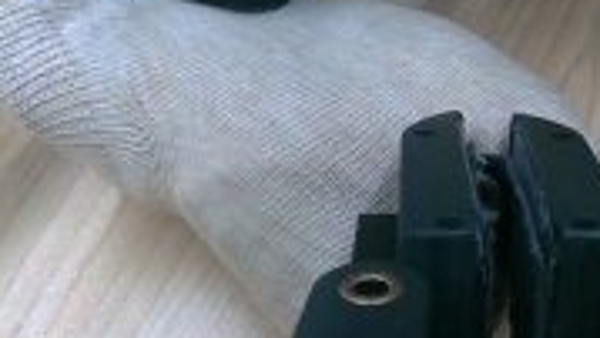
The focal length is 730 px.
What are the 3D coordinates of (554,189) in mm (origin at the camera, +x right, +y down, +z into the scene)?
(29, 2, 79)

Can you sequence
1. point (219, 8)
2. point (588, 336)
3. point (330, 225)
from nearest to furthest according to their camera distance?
1. point (588, 336)
2. point (330, 225)
3. point (219, 8)

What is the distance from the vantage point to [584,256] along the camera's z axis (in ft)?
0.232

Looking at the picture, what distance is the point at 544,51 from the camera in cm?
14.5

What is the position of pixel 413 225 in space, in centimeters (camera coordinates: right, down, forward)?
(1.2, 0.6, 7.5)

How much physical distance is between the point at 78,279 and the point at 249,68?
5.1 centimetres

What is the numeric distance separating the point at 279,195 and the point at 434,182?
0.088ft

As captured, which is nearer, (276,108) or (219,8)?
(276,108)

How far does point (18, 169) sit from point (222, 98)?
6.1 centimetres

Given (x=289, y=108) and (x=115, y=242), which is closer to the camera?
(x=289, y=108)

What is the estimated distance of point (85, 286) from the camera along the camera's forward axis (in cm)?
13.3

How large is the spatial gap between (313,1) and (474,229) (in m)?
0.068

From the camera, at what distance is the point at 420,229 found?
0.074 metres

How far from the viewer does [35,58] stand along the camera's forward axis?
11.1 cm

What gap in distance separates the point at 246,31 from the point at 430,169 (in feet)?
0.143

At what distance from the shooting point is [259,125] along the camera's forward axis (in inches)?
4.12

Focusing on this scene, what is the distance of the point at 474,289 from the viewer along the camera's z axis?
0.074m

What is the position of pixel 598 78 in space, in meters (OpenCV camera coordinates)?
(0.060, -0.018, 0.139)

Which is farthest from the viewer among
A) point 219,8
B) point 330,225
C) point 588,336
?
point 219,8

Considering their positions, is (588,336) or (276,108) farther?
(276,108)

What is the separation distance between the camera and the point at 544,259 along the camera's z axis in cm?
7.5

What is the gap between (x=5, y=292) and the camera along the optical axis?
0.442 ft

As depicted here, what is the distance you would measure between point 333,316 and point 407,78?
0.052m
